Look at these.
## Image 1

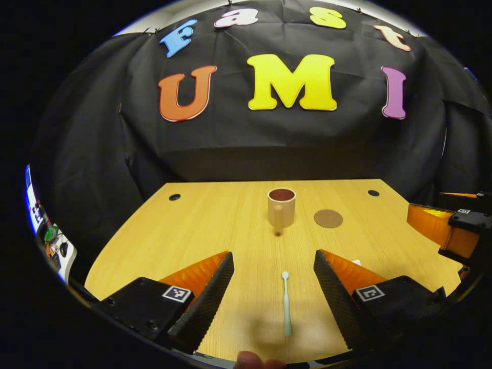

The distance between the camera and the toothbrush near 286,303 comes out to 0.209 m.
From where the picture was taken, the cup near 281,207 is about 0.368 m away.
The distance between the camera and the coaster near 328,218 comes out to 0.410 m.
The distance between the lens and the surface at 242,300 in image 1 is 0.229 m.
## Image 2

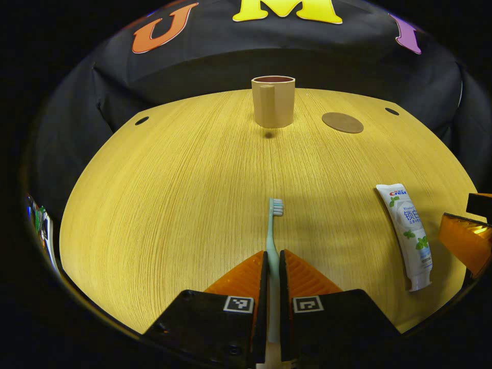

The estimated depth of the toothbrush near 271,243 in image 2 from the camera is 0.136 m.
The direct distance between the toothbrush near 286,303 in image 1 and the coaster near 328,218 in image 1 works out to 0.294 m.
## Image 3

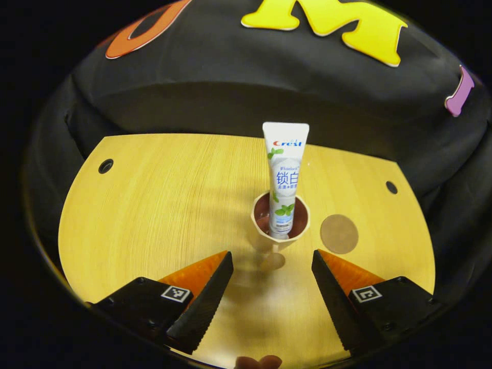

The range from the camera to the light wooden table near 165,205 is 0.279 m.
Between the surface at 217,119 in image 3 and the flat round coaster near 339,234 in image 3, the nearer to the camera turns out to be the flat round coaster near 339,234 in image 3.
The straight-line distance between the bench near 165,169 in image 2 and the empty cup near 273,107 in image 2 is 0.197 m.
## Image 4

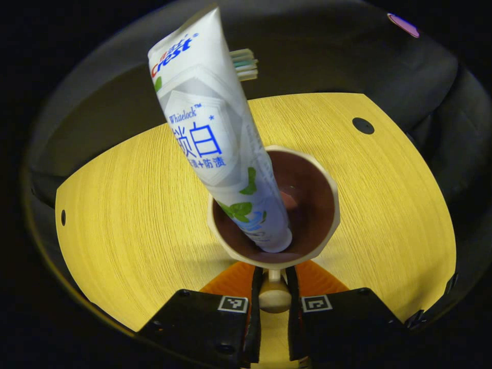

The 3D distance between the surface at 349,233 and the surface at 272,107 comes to 0.298 m.
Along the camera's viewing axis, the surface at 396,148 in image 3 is 0.340 m out.
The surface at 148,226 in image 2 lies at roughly 0.171 m from the camera.
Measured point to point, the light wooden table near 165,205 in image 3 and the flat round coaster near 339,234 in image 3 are 0.332 m apart.
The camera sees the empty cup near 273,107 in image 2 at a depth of 0.229 m.
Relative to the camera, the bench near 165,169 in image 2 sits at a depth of 0.233 m.
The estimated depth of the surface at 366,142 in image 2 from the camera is 0.213 m.
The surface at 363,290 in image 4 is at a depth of 0.052 m.
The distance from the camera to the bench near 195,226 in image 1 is 0.448 m.
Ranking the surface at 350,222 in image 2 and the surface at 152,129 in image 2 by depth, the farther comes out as the surface at 152,129 in image 2.
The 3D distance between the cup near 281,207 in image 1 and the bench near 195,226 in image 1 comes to 0.254 m.
